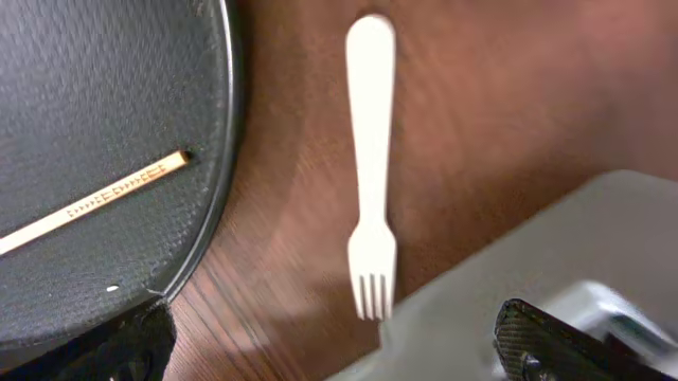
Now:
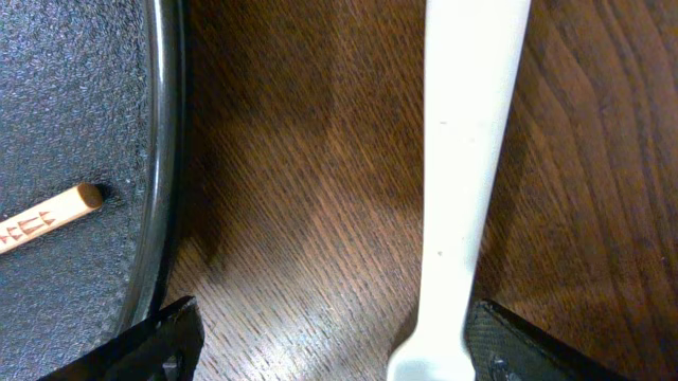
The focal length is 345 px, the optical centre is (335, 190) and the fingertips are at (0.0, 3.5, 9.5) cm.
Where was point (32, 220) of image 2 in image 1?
[154, 169]
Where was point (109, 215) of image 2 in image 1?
[191, 168]
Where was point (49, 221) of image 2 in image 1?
[163, 170]
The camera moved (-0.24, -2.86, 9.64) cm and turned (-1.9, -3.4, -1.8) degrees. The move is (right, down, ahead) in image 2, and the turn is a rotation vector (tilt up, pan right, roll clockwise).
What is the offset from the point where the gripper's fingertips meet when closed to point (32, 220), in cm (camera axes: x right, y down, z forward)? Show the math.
Same point in image 1: (154, 169)
Lens distortion: small
With the camera's turn undone = (154, 169) rotated by (1.9, 3.4, 1.8) degrees = (180, 153)
Shift in x = 180 − 32 = 148 px
Pixels from centre = 180 − 335 = -155 px
Depth = (focal length × move right − pixels from centre × move ahead) / shift = (345 × (-0.24) − (-155) × 9.64) / 148 = (-82.8 − (-1494.2)) / 148 = 1411.4 / 148 = 9.5 cm
Right of the camera = (x − centre x) × depth / focal length = (32 − 335) × 9.5 / 345 = -8.3 cm
Down from the camera = (y − centre y) × depth / focal length = (220 − 190) × 9.5 / 345 = 0.8 cm
Offset = (right, down, depth) − fingertips = (-8.3, 0.8, 9.5) − (0.0, 3.5, 9.5) = (-8.3, -2.7, 0.0) cm
Would closing now pinch that exact spot? no
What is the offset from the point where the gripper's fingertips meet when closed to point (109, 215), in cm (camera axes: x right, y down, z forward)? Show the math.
Same point in image 1: (191, 168)
Lens distortion: small
With the camera's turn undone = (191, 168) rotated by (1.9, 3.4, 1.8) degrees = (215, 153)
Shift in x = 215 − 109 = 106 px
Pixels from centre = 215 − 335 = -120 px
Depth = (focal length × move right − pixels from centre × move ahead) / shift = (345 × (-0.24) − (-120) × 9.64) / 106 = (-82.8 − (-1156.8)) / 106 = 1074 / 106 = 10.1 cm
Right of the camera = (x − centre x) × depth / focal length = (109 − 335) × 10.1 / 345 = -6.6 cm
Down from the camera = (y − centre y) × depth / focal length = (215 − 190) × 10.1 / 345 = 0.7 cm
Offset = (right, down, depth) − fingertips = (-6.6, 0.7, 10.1) − (0.0, 3.5, 9.5) = (-6.6, -2.8, 0.6) cm
Would closing now pinch that exact spot? no
